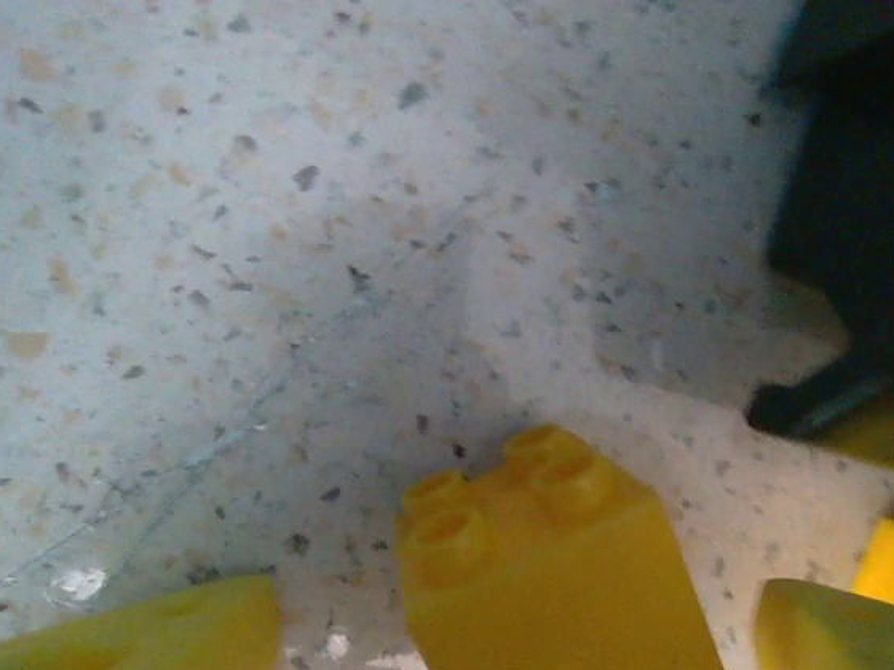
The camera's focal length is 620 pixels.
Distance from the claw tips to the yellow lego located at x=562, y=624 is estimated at 24 millimeters.
